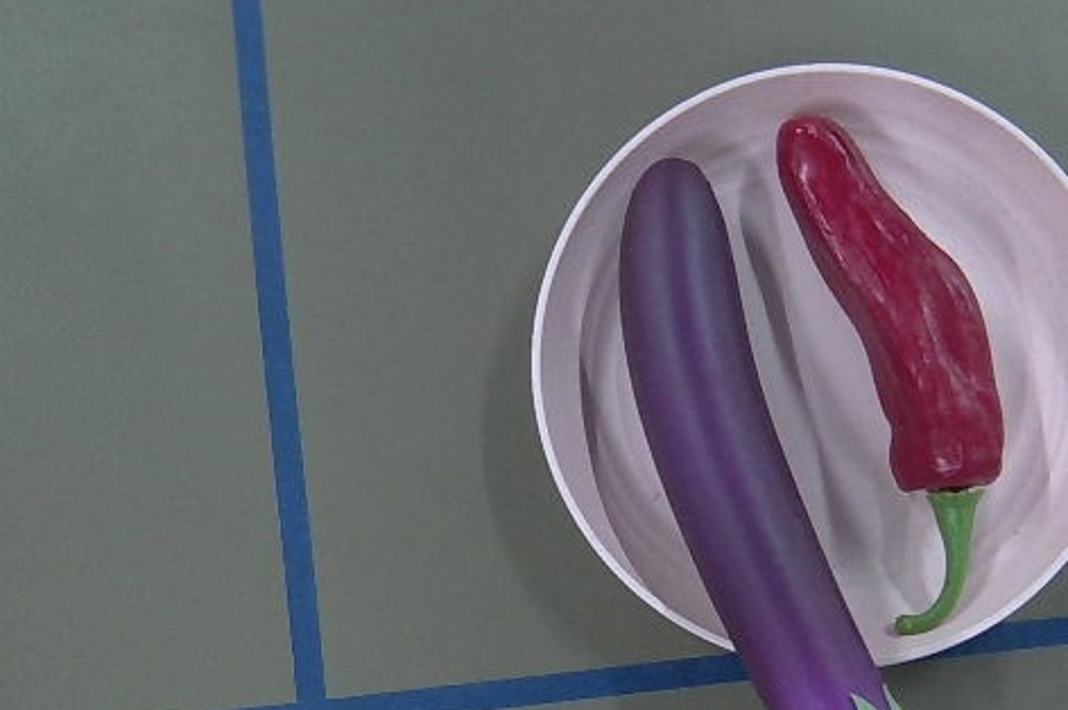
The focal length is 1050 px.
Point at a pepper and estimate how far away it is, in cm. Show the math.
Pixel: (901, 288)
Endpoints: (854, 142), (966, 578)
Size in the image = sqrt((966 - 854)^2 + (578 - 142)^2) = 450 px
True size: about 15.0 cm
Depth = focal length * true size / size in the image = 1050 * 15.0 / 450 = 35.0 cm
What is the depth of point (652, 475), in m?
0.365
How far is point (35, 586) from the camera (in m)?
0.365
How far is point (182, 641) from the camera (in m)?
0.366
